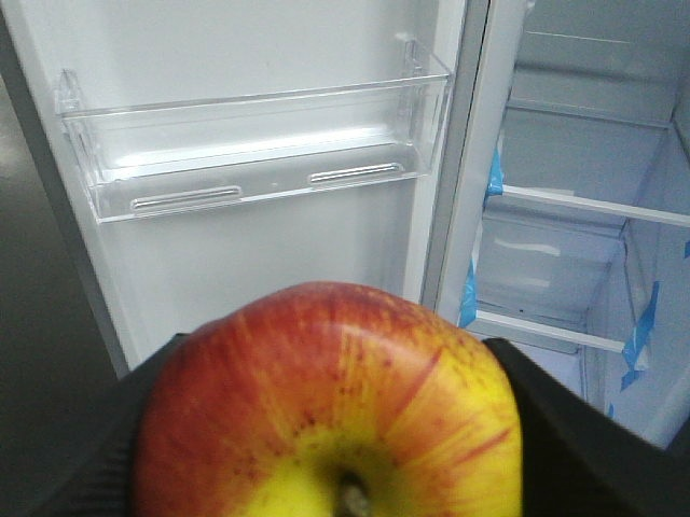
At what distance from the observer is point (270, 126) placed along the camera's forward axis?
46.0 centimetres

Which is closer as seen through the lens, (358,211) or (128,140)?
(128,140)

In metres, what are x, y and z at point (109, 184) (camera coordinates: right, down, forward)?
(-0.182, -0.042, 0.418)

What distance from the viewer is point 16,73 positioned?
0.38 m

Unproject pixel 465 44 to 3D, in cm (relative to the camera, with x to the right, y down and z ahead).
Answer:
(10.6, -17.1, 47.4)

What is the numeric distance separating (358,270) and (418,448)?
1.769 ft

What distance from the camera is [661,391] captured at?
0.80m

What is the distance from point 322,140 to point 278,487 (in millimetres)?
417

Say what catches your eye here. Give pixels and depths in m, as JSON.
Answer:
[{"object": "open fridge", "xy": [570, 151], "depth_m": 1.031}, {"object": "apple", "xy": [323, 367], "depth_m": 0.083}]

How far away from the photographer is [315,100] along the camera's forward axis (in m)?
0.46

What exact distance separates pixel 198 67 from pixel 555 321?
44.05 inches

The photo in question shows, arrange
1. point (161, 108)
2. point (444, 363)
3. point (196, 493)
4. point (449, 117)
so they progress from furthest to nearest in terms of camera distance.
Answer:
point (449, 117) > point (161, 108) > point (444, 363) > point (196, 493)

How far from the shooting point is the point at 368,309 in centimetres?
9.2

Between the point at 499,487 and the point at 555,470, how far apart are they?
2.2 cm

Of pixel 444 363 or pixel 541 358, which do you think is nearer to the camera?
pixel 444 363

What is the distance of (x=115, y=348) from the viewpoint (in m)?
0.56

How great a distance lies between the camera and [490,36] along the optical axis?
0.48m

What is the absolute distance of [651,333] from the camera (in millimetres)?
883
